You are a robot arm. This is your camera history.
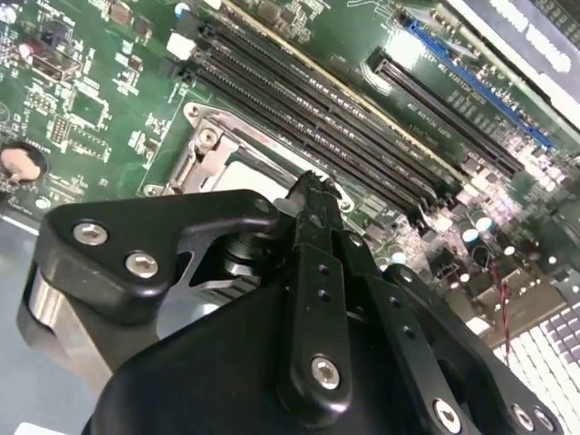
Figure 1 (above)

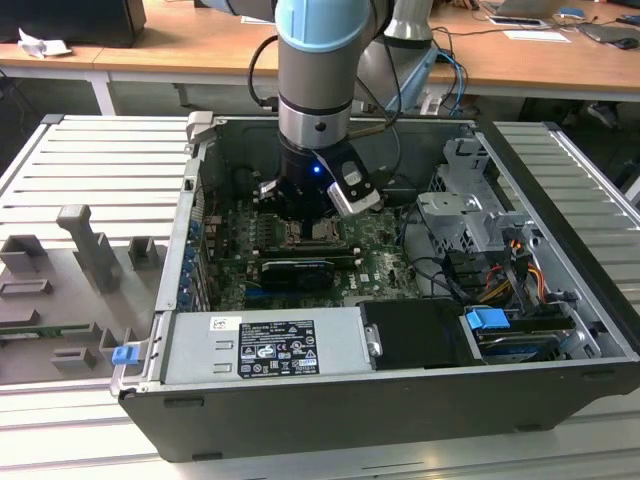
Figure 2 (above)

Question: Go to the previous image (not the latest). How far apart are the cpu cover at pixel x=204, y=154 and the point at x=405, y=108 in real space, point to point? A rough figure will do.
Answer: 10 cm

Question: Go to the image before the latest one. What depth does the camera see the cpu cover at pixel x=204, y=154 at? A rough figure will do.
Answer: 18 cm

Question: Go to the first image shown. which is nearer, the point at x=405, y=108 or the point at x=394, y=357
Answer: The point at x=394, y=357

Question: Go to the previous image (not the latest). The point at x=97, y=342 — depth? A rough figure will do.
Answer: 6 cm

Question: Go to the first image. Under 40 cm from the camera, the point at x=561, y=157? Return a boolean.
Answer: True

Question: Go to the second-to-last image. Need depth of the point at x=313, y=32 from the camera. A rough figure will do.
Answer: 15 cm

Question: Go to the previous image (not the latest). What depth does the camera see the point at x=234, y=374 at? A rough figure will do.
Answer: 6 cm

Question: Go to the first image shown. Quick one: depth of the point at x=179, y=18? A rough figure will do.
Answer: 14 cm

